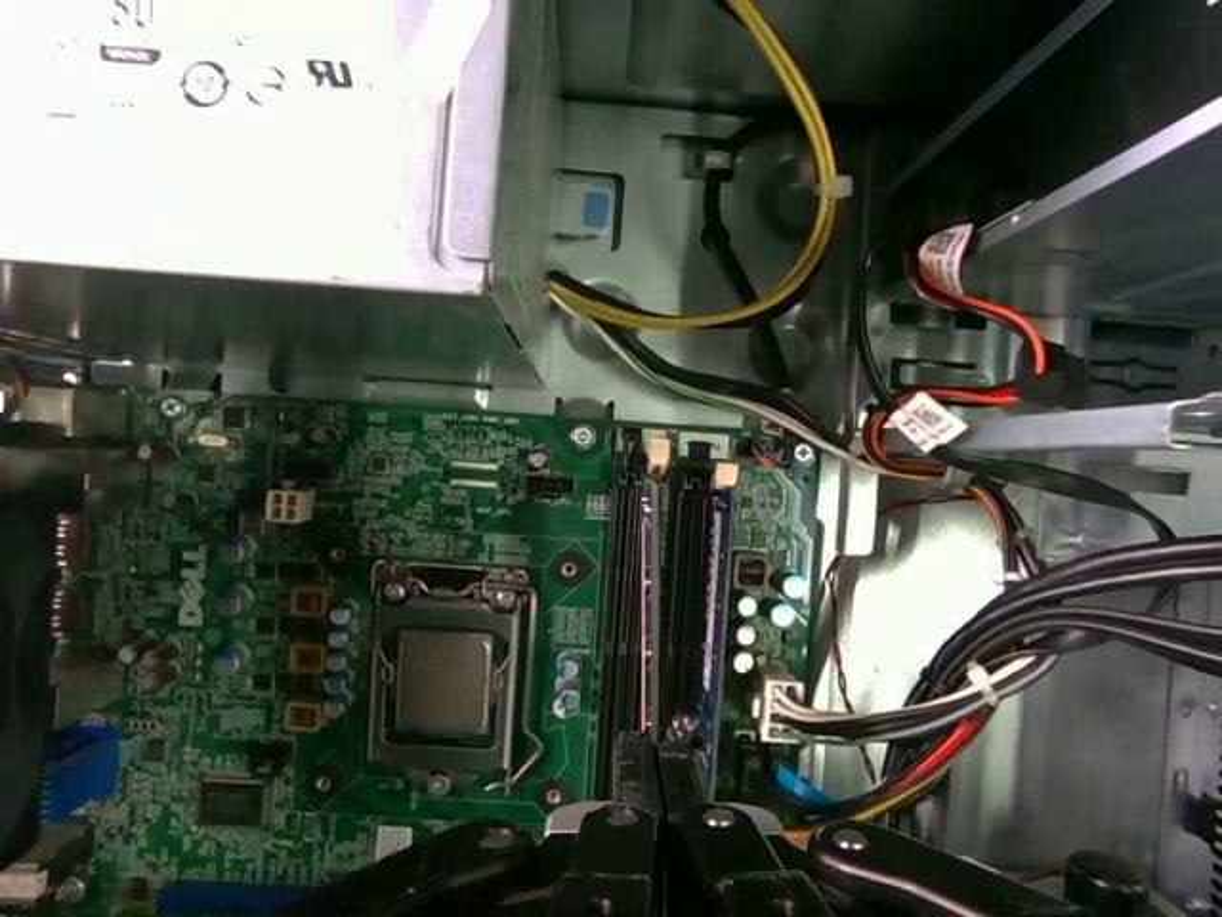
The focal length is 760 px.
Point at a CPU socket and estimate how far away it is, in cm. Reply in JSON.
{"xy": [451, 679], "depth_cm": 24.0}
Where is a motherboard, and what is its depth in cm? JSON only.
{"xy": [384, 625], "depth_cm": 24.1}
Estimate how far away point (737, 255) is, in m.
0.259
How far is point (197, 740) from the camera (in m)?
0.245
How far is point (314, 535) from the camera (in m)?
0.245
